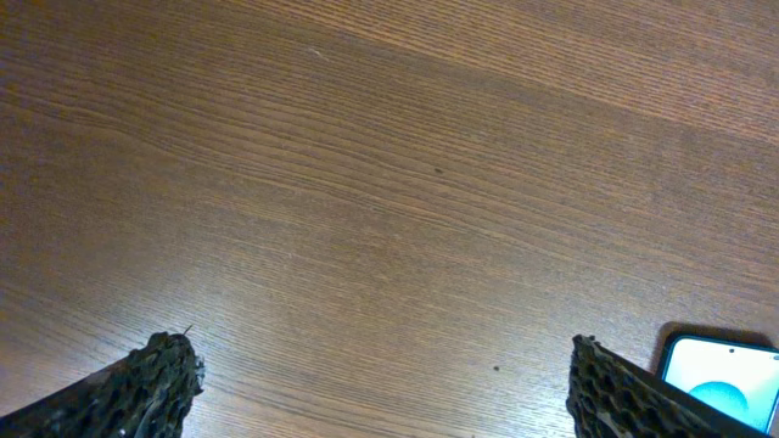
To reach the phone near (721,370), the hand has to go right.
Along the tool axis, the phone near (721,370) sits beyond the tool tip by 12.4 cm.
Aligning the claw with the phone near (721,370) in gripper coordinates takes 22.6 cm to the right and 13.7 cm down.
